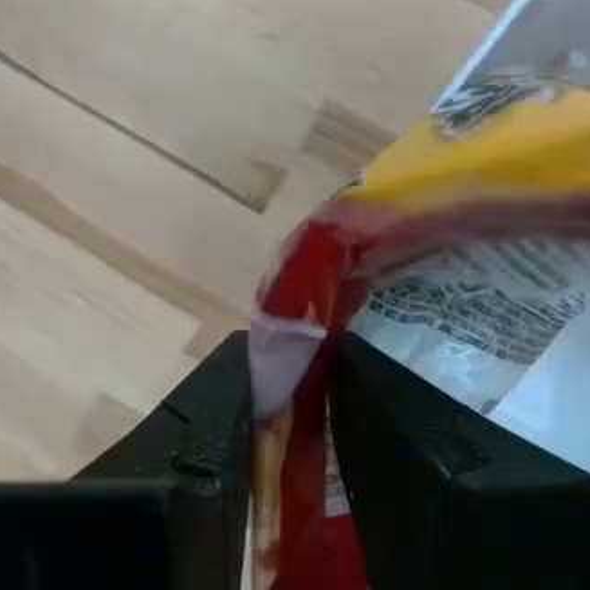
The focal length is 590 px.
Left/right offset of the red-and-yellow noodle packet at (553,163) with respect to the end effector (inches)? 1.4 right
